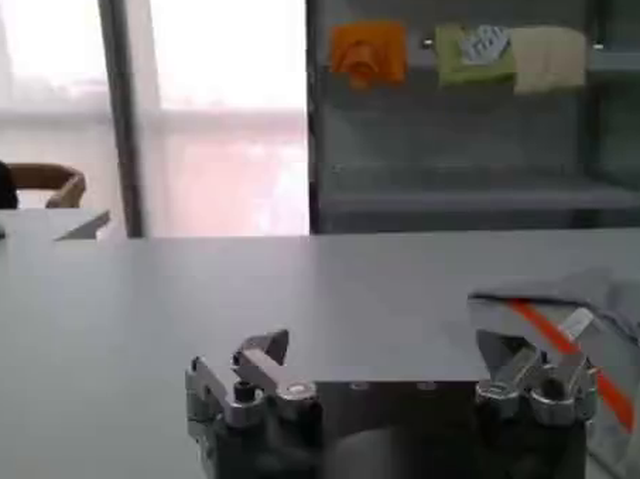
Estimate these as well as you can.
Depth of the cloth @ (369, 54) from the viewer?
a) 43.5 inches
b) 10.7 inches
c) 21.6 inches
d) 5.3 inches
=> a) 43.5 inches
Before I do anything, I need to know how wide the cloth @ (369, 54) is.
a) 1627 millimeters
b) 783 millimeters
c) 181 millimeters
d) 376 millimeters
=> c) 181 millimeters
